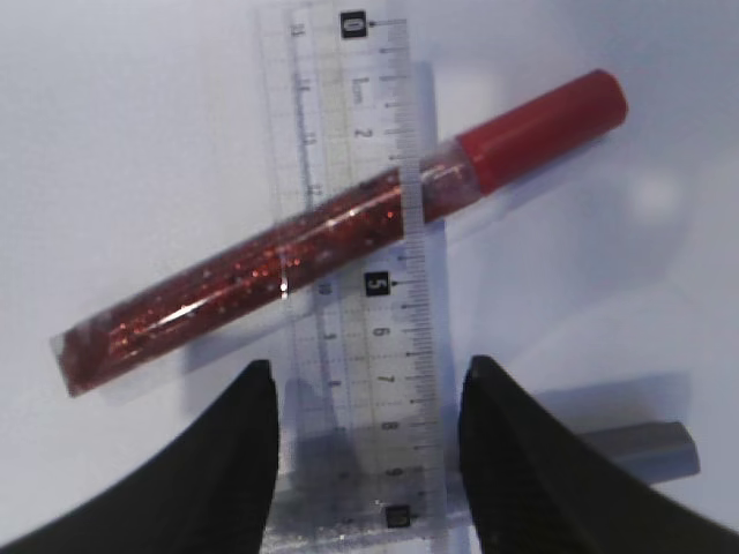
**To reach the grey glue tube near <647, 447> from the image centre, should the gripper move towards or away from the image's right edge?**
towards

**Should the gripper head right in the camera's view if it wants to get sideways closer to the grey glue tube near <647, 447>?**
yes

